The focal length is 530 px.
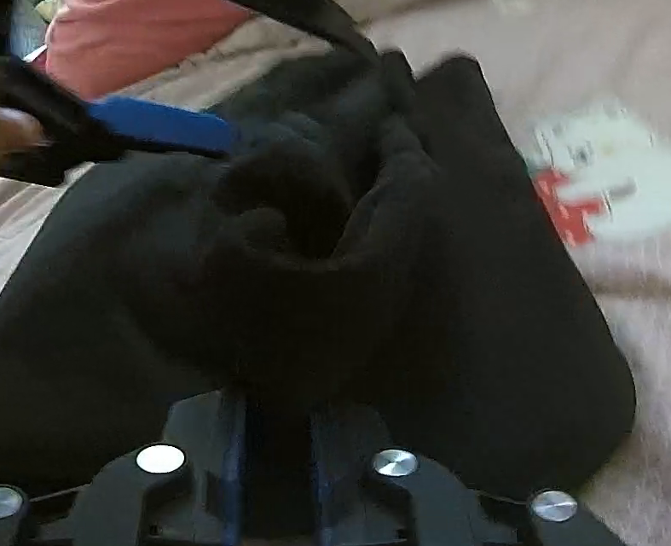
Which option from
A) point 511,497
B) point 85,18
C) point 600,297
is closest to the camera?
point 511,497

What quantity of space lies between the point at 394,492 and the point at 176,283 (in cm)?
8.3

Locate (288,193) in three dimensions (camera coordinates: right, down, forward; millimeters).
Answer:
(-11, -19, 126)

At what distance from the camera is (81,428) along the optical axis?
12.1 centimetres

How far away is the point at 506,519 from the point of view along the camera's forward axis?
0.243 feet

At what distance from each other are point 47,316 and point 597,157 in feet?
0.685

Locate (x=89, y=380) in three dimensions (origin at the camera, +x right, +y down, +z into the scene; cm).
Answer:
(-6.6, 3.1, 13.0)

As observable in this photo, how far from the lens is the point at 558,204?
0.589 ft

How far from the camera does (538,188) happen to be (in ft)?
0.625

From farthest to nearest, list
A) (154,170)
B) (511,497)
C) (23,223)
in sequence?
1. (23,223)
2. (154,170)
3. (511,497)

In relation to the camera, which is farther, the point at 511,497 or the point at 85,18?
the point at 85,18

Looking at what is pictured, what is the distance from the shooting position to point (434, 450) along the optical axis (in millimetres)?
108

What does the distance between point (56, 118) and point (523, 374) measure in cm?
15.3

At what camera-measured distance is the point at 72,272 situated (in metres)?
0.156

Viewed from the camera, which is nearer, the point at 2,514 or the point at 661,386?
the point at 2,514

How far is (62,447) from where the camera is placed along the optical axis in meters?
0.120

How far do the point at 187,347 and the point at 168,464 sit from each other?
0.054 metres

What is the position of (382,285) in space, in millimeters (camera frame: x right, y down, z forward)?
(10, 3, 109)

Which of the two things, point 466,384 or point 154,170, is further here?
point 154,170

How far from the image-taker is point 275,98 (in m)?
0.224

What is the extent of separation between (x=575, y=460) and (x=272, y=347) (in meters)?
0.073

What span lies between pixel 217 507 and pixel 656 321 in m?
0.121

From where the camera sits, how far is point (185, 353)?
0.415ft
